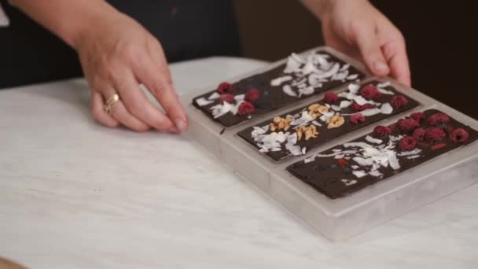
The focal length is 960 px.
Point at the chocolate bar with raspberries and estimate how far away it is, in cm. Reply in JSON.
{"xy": [326, 119], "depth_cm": 82.6}
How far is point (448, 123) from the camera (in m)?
0.794
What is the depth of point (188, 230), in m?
0.749
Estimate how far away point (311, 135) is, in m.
0.804
